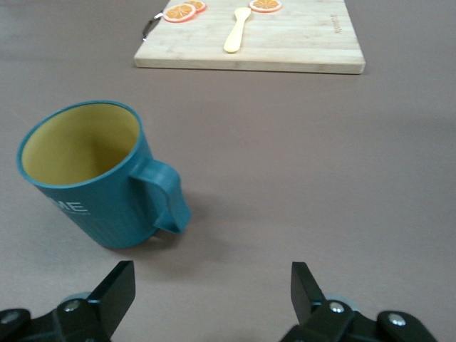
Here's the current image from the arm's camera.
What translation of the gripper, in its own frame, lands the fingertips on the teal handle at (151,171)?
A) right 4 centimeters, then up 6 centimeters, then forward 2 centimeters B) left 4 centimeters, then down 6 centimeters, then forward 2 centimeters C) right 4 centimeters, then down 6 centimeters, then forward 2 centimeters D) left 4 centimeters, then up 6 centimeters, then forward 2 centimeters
D)
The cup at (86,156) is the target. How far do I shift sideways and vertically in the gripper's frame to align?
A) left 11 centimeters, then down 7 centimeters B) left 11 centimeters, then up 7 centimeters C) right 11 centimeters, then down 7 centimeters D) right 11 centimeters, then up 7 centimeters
B)
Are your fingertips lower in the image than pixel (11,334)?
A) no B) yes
A)
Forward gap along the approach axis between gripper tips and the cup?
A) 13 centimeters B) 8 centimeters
B)
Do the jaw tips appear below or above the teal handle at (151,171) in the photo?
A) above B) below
B)
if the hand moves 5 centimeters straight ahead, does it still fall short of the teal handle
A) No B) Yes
A)
